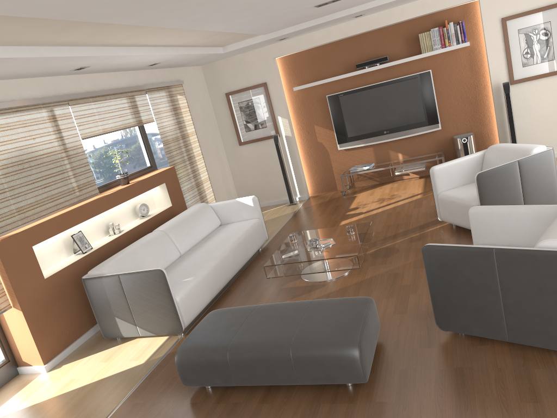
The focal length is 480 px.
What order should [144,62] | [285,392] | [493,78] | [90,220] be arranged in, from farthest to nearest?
[493,78], [144,62], [90,220], [285,392]

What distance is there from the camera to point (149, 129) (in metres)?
6.75

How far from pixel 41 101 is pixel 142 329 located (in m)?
2.41

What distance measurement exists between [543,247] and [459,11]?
519cm

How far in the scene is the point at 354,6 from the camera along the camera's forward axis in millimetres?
5553

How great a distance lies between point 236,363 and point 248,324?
32cm

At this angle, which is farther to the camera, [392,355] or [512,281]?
[392,355]

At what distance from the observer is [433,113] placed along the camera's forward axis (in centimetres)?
716

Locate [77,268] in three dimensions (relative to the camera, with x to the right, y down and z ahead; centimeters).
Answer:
(-196, 58, 470)

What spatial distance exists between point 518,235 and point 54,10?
322 cm

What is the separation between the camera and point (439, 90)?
7125 millimetres

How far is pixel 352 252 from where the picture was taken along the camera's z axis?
168 inches

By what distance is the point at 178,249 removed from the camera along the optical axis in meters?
5.25

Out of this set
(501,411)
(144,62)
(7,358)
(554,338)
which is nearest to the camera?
(501,411)

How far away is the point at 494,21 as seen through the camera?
6426 mm

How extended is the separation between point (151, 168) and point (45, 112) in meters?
1.96

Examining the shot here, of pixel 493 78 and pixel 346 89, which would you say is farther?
pixel 346 89

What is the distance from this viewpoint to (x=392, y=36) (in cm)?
710

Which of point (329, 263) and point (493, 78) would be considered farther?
point (493, 78)

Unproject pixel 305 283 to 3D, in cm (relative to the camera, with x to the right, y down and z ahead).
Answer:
(26, 72, 463)

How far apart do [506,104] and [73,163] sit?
17.9 ft

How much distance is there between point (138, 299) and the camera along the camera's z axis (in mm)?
4152

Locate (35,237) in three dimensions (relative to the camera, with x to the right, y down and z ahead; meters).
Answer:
(-2.17, 0.25, 4.31)
